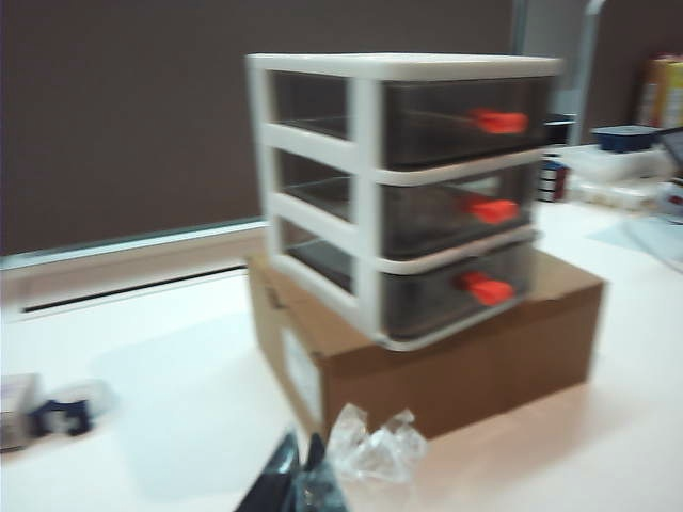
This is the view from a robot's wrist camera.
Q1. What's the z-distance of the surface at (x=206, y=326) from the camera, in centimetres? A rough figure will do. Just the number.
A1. 49

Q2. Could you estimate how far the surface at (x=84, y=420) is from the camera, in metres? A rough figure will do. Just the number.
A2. 0.35

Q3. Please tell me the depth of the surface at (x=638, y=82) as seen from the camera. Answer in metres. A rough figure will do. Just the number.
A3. 1.03

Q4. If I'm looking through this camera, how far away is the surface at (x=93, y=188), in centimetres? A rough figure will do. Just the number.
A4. 61

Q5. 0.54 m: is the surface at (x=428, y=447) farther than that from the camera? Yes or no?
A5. No.

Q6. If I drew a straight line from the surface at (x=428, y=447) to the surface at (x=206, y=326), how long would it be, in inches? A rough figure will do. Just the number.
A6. 10

